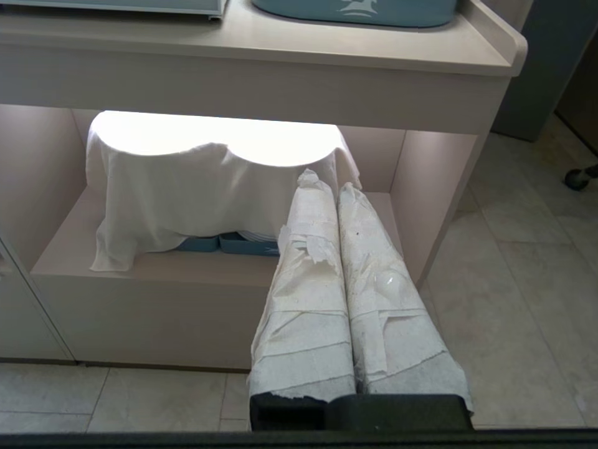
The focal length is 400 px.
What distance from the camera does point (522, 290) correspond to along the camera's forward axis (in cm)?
142.1

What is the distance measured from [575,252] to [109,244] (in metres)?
1.66

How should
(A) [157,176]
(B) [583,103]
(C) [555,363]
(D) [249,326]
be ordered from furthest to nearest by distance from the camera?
(B) [583,103], (C) [555,363], (D) [249,326], (A) [157,176]

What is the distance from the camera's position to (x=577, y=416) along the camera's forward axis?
1133 mm

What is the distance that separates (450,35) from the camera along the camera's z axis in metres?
0.61

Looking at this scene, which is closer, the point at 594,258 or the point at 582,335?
the point at 582,335

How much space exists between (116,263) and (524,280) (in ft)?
4.42

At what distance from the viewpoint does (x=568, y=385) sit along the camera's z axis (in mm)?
1196

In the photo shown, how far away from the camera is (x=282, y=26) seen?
587mm

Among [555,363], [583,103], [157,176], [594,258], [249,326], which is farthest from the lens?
[583,103]

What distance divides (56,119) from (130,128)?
23.4cm

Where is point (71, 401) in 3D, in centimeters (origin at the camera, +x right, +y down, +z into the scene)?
(-60.6, 47.1, 106.9)

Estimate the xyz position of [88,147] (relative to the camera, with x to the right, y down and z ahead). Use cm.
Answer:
(-44.4, -16.2, 84.8)

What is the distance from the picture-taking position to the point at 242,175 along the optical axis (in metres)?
0.79

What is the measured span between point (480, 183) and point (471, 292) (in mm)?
628

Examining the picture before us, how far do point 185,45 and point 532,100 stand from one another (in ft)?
6.74

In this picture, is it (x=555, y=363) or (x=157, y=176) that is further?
(x=555, y=363)

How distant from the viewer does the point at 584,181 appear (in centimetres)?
183.0

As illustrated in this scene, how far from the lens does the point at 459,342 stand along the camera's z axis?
1.26m

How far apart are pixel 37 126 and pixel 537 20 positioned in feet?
6.53

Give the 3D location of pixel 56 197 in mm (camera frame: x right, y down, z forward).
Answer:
(-566, -63, 941)

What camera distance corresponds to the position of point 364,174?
1.12 m

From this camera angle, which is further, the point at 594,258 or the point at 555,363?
the point at 594,258
